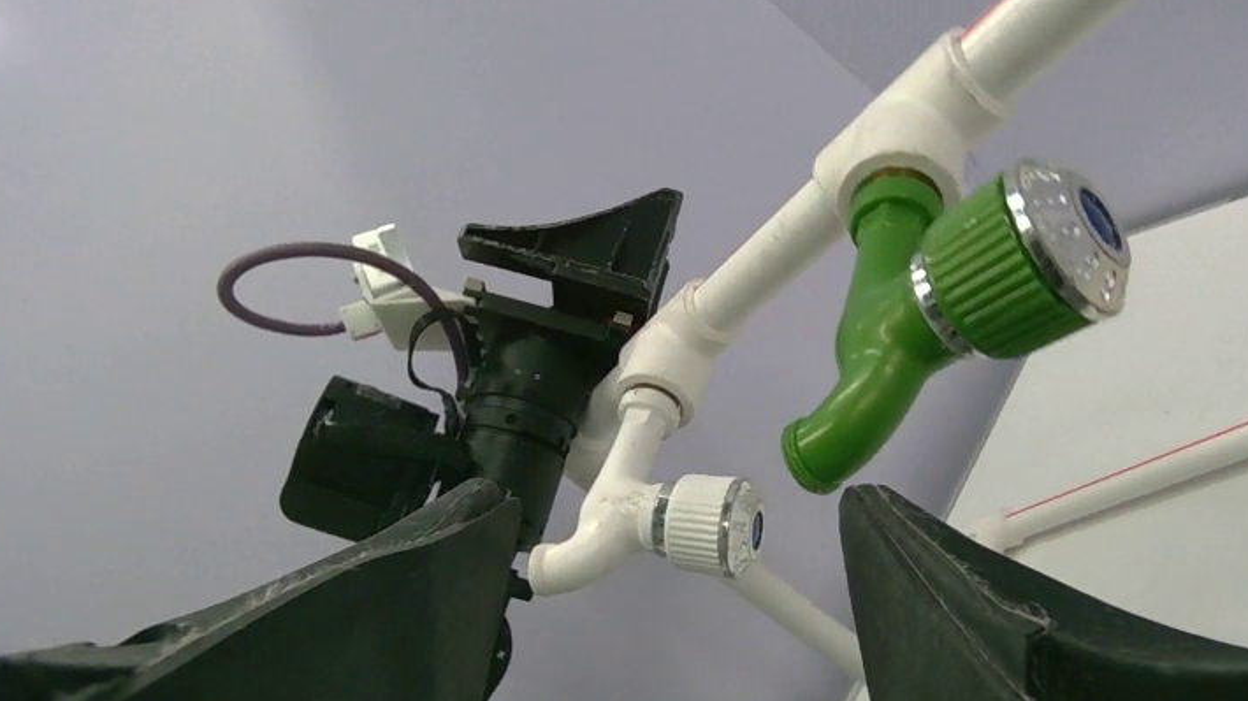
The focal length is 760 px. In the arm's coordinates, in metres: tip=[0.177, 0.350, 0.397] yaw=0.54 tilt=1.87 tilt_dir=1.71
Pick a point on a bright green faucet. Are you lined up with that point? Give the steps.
Bright green faucet: at (992, 274)
Where the gripper would land, going straight down: below the picture
Gap right in the picture ≈ 0.073 m
Gap up in the picture ≈ 0.023 m
Picture right, in the arm's axes = (cos(yaw), sin(yaw)) = (cos(0.54), sin(0.54)) = (0.858, 0.514)
Picture up, in the arm's axes = (-sin(yaw), cos(yaw)) = (-0.514, 0.858)
Move = gap right * picture right + gap up * picture up = 0.073 * (0.858, 0.514) + 0.023 * (-0.514, 0.858) = (0.051, 0.057) m
Target = tip + move = (0.177, 0.350) + (0.051, 0.057) = (0.228, 0.407) m
Length of the move = sqrt(0.051^2 + 0.057^2) = 0.076 m
Lined up (within 0.02 m)? 0.076 >= 0.02, so no
